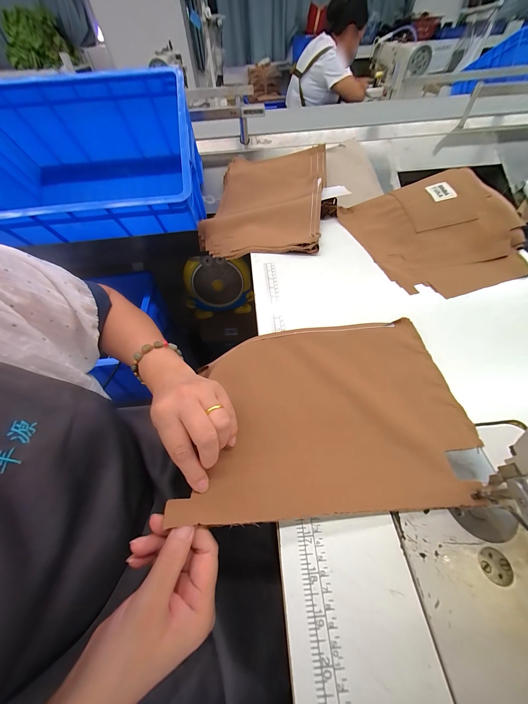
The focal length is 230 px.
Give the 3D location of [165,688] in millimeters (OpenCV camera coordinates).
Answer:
(-117, 399, 271)

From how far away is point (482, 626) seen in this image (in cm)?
17.9

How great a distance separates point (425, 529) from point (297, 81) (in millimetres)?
2172

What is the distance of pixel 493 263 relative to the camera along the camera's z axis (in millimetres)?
415

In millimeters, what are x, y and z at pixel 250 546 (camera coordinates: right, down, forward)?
(-20, 291, 343)

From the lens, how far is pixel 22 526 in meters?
0.181

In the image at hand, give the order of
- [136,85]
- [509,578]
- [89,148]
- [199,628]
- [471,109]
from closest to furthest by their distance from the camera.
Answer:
1. [199,628]
2. [509,578]
3. [136,85]
4. [89,148]
5. [471,109]

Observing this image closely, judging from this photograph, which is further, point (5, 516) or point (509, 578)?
point (509, 578)

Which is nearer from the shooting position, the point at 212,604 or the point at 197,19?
the point at 212,604

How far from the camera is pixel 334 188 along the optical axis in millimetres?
637

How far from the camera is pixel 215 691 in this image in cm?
27.6

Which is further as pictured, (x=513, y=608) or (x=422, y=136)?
(x=422, y=136)

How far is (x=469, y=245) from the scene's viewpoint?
1.407ft

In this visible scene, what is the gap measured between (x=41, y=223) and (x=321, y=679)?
80.6cm

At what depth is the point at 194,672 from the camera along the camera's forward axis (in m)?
0.274

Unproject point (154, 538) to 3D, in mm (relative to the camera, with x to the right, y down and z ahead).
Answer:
(-98, 165, 203)

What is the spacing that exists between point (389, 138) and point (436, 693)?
1146mm

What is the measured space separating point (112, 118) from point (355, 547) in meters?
0.990

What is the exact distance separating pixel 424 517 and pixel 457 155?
3.568ft

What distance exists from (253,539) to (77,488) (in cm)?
25.8

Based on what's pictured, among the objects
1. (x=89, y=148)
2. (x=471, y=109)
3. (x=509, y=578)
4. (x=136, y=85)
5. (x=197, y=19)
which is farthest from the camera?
(x=197, y=19)

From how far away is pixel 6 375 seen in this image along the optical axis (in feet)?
0.613

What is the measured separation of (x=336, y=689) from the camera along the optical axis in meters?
0.165
